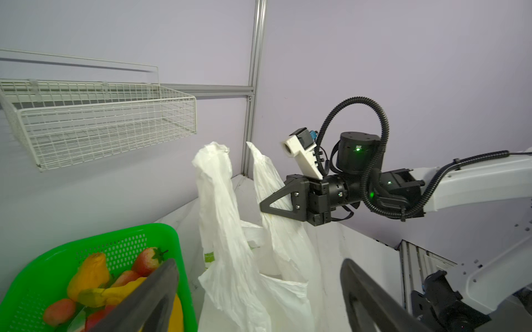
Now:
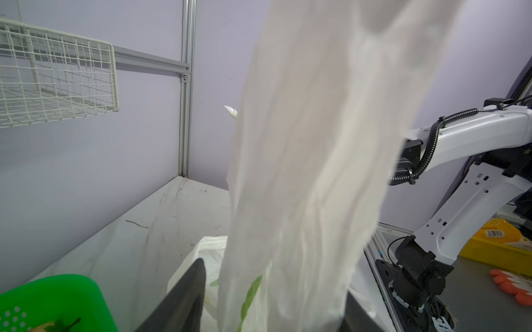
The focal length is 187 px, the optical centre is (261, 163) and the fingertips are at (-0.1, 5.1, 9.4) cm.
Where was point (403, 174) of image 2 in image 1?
[395, 211]
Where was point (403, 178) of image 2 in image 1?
[394, 215]
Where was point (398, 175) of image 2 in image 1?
[389, 211]
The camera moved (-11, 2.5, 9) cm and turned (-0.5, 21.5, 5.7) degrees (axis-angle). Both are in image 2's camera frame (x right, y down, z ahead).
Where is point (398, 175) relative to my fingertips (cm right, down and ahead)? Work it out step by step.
Same point in image 1: (389, 211)
Lens distortion: small
With the camera's turn undone = (389, 211) rotated by (0.5, -21.5, -5.7) degrees = (307, 194)
Shift in x = 307 - 398 = -91 px
Pixels from centre = 307 - 261 = 46 px
Depth = (focal length * move right - pixels from centre * move ahead) / shift = (187 * (-11) - 46 * 9) / (-91) = (-2057 - 414) / (-91) = -2471 / (-91) = 27.2 cm
Right of the camera = (x - centre x) * depth / focal length = (398 - 261) * 27.2 / 187 = 19.9 cm
Down from the camera = (y - centre y) * depth / focal length = (175 - 163) * 27.2 / 187 = 1.7 cm
Offset = (right, down, depth) - fingertips = (19.9, 1.7, 27.2) - (-0.1, 5.1, 9.4) = (20.0, -3.4, 17.8) cm
Would closing now pinch that exact spot? no
